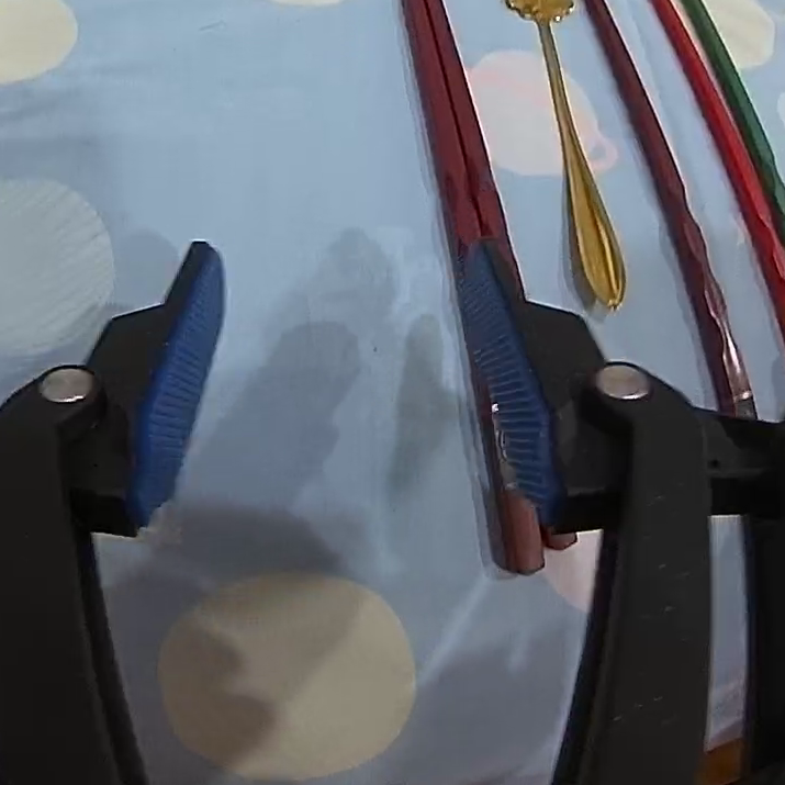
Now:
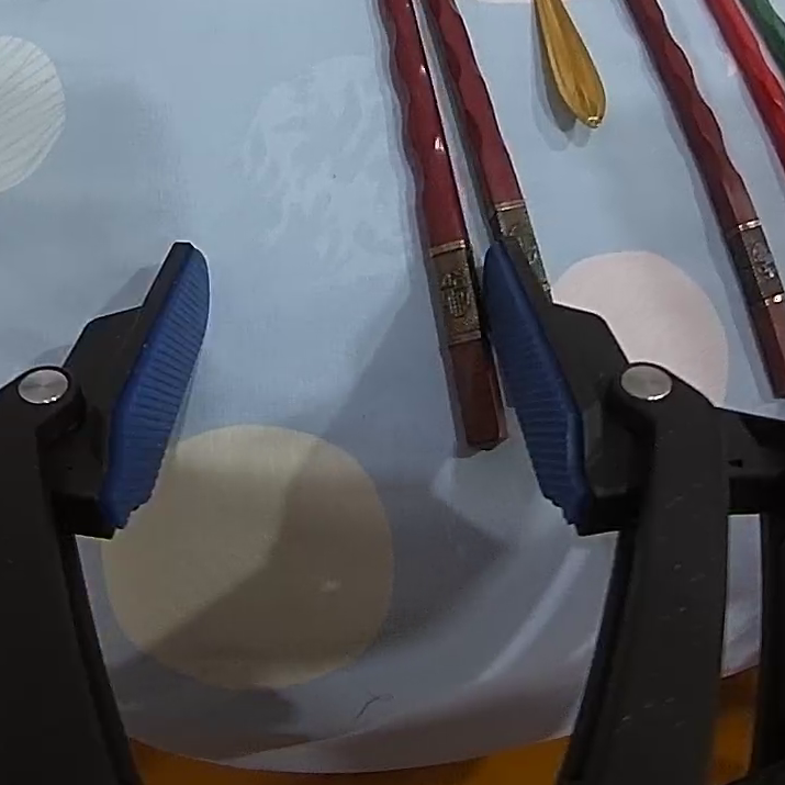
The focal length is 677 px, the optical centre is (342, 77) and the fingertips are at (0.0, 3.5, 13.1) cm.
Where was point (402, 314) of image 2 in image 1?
[437, 475]
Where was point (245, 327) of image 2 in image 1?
[284, 476]
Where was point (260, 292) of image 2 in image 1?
[303, 448]
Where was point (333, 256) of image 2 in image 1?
[373, 423]
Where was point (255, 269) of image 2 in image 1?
[299, 428]
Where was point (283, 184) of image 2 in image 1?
[328, 354]
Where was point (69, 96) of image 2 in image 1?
[117, 253]
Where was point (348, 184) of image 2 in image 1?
[389, 357]
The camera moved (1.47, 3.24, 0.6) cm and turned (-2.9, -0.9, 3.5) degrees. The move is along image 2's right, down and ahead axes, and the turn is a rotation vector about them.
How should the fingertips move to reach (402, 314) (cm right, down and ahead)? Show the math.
Same point in image 1: (437, 475)
Lens distortion: too large to triangulate
Estimated depth ~ 12.3 cm
Right of the camera ~ 1.1 cm
Down from the camera ~ 4.5 cm
From the fingertips = (right, down, depth) - fingertips = (1.1, 4.5, 12.3) - (0.0, 3.5, 13.1) = (1.1, 1.0, -0.8) cm
Between the fingers? yes
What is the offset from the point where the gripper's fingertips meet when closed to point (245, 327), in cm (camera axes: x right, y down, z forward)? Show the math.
Same point in image 1: (284, 476)
Lens distortion: too large to triangulate
Estimated depth ~ 12.0 cm
Right of the camera ~ -1.8 cm
Down from the camera ~ 4.7 cm
From the fingertips = (right, down, depth) - fingertips = (-1.8, 4.7, 12.0) - (0.0, 3.5, 13.1) = (-1.8, 1.2, -1.1) cm
Between the fingers? yes
